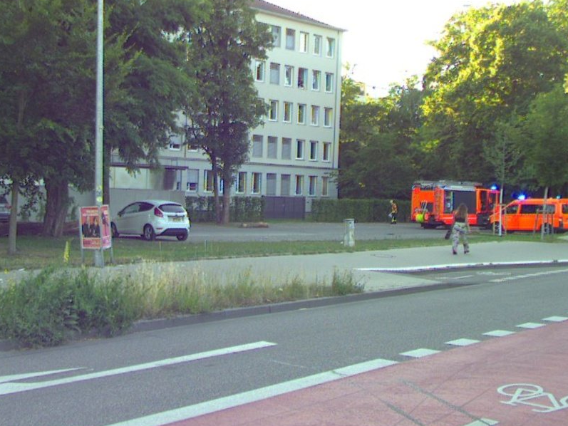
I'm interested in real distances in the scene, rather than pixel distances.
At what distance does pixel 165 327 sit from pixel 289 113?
58645mm

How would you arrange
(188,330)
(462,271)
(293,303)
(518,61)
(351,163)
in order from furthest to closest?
(351,163) → (518,61) → (462,271) → (293,303) → (188,330)

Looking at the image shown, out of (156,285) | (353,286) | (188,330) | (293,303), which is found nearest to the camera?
(188,330)

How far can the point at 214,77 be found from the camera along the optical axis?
43.6m

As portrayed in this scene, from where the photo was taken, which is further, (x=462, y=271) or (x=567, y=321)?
(x=462, y=271)

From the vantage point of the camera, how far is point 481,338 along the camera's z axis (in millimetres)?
9048

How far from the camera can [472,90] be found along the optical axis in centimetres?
7135

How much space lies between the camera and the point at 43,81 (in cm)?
1652

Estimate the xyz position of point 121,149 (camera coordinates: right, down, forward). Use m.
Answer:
(-6.43, -2.45, 27.46)

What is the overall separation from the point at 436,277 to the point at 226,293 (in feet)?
22.3

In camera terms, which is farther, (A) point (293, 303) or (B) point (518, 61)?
(B) point (518, 61)

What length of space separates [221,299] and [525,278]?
30.4 feet

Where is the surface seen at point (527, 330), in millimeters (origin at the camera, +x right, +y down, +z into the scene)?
(2962, 1413, 9647)

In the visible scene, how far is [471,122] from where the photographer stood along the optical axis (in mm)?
65605

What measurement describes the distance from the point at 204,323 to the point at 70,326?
204cm

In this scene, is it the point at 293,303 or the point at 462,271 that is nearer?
the point at 293,303

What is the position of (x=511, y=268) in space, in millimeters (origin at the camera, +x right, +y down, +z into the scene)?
(5749, 1382, 19975)

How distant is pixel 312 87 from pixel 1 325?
6162 cm

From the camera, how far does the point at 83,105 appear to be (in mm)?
16396

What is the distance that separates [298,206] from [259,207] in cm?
451

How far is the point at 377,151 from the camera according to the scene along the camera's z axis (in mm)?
63870

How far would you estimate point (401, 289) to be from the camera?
1404cm

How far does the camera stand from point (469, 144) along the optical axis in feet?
216
